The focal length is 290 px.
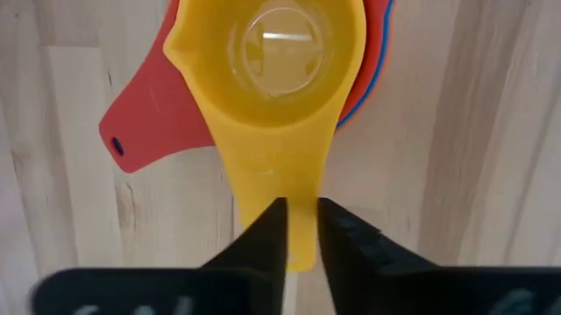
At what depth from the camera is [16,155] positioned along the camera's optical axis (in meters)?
0.218

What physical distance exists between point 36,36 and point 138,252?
0.542ft

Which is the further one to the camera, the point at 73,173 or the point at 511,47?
the point at 73,173

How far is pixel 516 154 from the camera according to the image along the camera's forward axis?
0.144 metres

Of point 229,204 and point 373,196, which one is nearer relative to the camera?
point 373,196

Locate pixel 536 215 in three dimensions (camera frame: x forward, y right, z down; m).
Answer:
(0.149, 0.137, 0.030)

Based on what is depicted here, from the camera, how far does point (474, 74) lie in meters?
0.138

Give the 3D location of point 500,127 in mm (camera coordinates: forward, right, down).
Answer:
(142, 113, -16)

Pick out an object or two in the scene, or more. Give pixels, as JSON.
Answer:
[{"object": "red handle", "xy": [145, 122]}, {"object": "yellow cup", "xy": [277, 60]}]

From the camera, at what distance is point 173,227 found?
0.203m

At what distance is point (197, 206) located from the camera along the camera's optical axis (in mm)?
194

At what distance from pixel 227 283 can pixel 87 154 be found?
0.214m

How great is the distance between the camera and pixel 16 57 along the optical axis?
0.194m

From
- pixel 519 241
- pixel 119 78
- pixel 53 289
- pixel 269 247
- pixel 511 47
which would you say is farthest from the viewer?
pixel 119 78

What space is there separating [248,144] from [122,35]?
134 millimetres

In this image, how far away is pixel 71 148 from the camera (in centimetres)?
20.4

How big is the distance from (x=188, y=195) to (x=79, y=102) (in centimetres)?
9.8

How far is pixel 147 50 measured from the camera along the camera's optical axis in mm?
172
